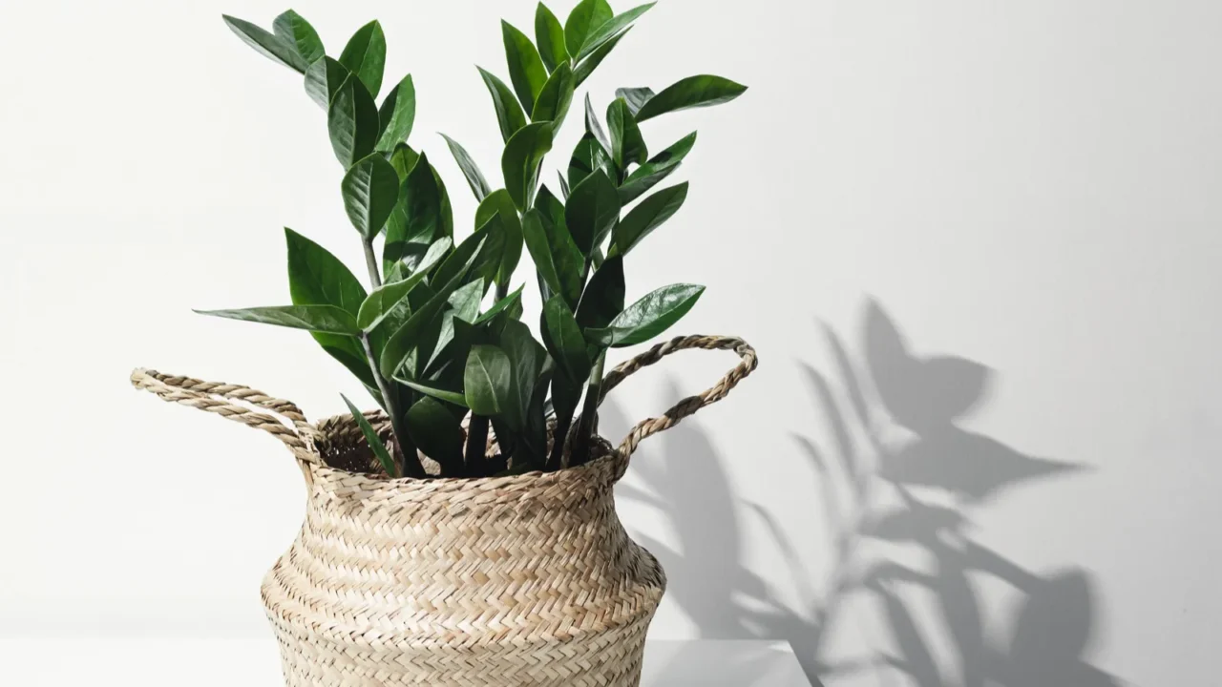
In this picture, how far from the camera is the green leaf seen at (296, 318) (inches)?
34.9 in.
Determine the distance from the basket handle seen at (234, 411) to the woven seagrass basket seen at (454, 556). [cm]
16.5 cm.
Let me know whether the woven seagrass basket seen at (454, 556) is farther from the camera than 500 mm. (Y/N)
Y.
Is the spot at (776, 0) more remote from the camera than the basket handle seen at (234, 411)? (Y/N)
Y.
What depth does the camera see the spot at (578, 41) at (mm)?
1008 mm.
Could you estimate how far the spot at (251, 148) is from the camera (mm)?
1293 mm.
